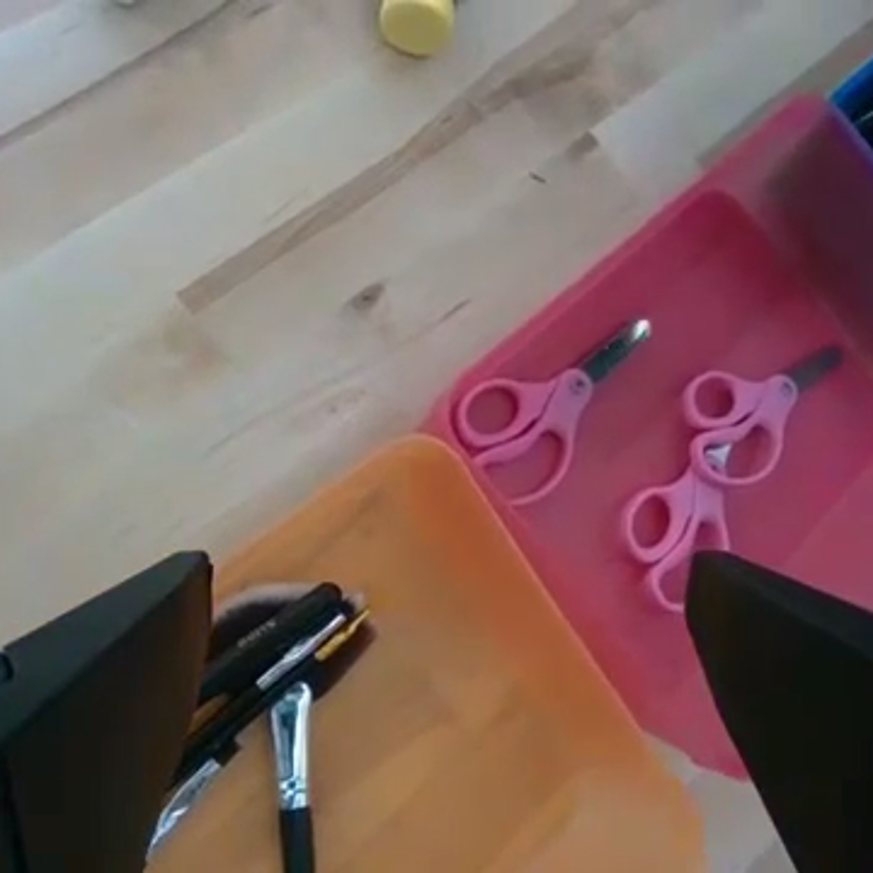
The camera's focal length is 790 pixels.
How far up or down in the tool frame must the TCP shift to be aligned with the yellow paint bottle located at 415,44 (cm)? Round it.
Up by 11cm.
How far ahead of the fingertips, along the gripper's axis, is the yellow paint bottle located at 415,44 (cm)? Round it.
Around 32cm.
